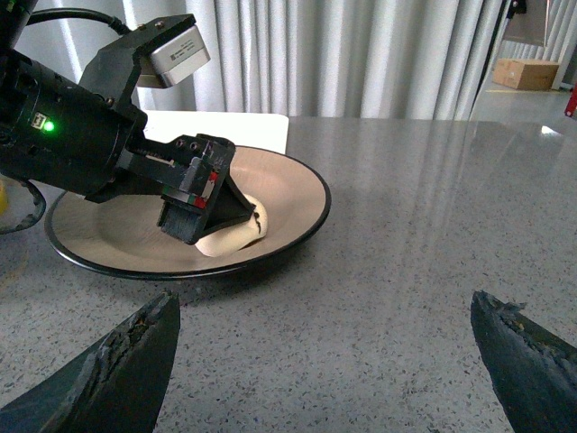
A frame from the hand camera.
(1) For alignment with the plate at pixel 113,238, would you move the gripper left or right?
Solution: Left, as far as I can tell.
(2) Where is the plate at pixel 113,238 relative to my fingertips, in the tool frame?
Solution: Go 14.3 cm left, 7.9 cm down and 15.3 cm forward.
